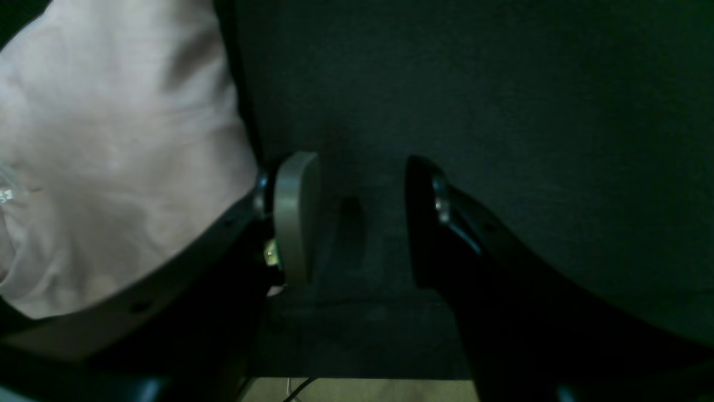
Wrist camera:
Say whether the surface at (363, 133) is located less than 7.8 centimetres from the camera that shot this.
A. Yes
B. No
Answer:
B. No
